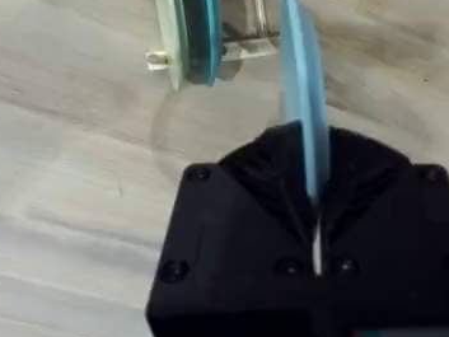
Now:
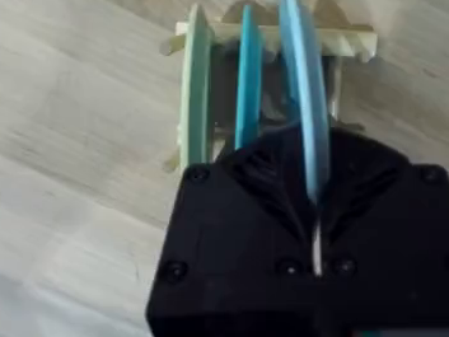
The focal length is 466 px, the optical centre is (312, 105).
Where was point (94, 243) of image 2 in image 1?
[81, 167]
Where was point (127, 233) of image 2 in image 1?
[111, 153]
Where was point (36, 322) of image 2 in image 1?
[28, 253]
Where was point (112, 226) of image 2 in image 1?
[97, 149]
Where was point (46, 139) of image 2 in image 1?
[33, 78]
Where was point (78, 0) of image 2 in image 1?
out of view
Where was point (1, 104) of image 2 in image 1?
out of view
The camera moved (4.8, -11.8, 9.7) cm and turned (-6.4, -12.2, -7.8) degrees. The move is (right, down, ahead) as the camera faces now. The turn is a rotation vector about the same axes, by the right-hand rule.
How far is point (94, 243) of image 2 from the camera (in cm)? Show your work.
In image 1: (81, 167)
Lens distortion: small
With the camera's turn undone = (81, 167) rotated by (6.4, 12.2, 7.8) degrees = (193, 89)
Disparity in y = 89 - 243 = -154 px
Pixels from centre = 89 - 105 = -16 px
Depth = (focal length * move down - pixels from centre * move ahead) / disparity = (466 * (-11.8) - (-16) * 9.7) / (-154) = (-5498.8 - (-155.2)) / (-154) = -5343.6 / (-154) = 34.7 cm
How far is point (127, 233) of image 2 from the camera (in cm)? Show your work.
In image 1: (111, 153)
Lens distortion: small
With the camera's turn undone = (111, 153) rotated by (6.4, 12.2, 7.8) degrees = (220, 80)
Disparity in y = 80 - 233 = -153 px
Pixels from centre = 80 - 105 = -25 px
Depth = (focal length * move down - pixels from centre * move ahead) / disparity = (466 * (-11.8) - (-25) * 9.7) / (-153) = (-5498.8 - (-242.5)) / (-153) = -5256.3 / (-153) = 34.4 cm
